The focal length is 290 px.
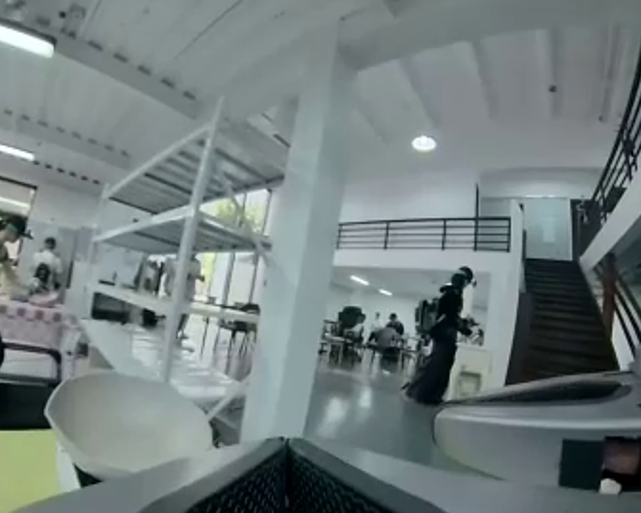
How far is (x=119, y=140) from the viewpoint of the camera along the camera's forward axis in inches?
130.95

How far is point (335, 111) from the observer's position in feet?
5.027

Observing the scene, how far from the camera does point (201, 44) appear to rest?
6.236ft

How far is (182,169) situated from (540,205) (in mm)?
7911

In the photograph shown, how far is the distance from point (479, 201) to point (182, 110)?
6.638 m

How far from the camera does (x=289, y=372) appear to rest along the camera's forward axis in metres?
1.236

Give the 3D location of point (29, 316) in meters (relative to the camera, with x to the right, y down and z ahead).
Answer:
(-2.226, 0.397, 1.544)

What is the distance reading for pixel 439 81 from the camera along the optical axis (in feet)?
16.700

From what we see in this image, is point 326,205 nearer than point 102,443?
No

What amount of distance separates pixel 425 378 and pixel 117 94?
14.715 feet

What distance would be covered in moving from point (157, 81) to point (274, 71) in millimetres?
1162

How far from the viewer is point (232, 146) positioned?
1.454 meters

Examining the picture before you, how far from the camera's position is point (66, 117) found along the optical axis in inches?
106.33

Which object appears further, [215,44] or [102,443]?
[215,44]

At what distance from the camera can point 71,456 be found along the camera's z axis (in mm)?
279

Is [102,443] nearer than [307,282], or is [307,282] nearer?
[102,443]

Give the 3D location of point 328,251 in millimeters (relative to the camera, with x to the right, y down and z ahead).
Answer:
(39, -25, 1452)
